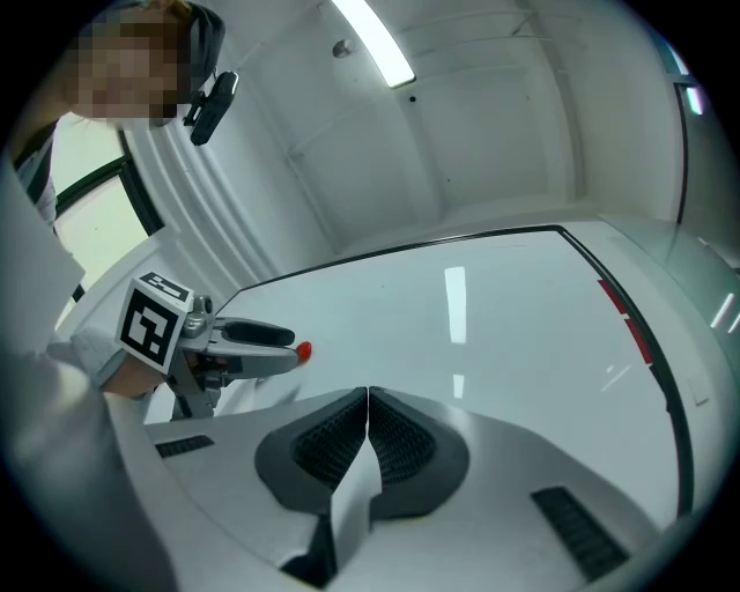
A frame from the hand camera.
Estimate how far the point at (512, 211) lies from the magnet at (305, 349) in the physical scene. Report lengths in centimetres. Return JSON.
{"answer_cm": 215.2}

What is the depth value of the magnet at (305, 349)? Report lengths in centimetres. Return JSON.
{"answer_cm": 22.7}

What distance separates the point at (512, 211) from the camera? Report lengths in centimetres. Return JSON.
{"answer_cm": 136.0}

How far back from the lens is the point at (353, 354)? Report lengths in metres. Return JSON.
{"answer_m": 0.209}

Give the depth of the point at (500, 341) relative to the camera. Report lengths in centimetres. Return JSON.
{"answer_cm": 14.5}

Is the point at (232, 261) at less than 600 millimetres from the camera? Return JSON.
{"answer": false}

